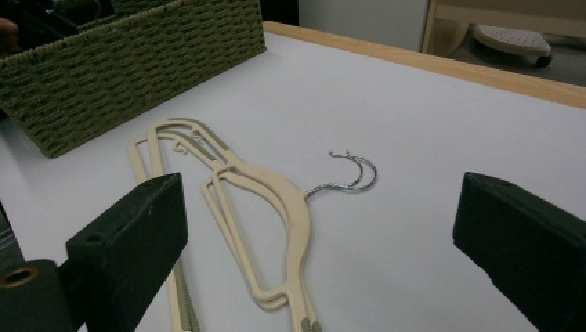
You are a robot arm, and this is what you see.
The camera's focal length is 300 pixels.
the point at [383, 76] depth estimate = 17.1 inches
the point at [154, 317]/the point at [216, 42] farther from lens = the point at [216, 42]
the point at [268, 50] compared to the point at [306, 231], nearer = the point at [306, 231]
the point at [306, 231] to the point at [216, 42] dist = 14.0 inches
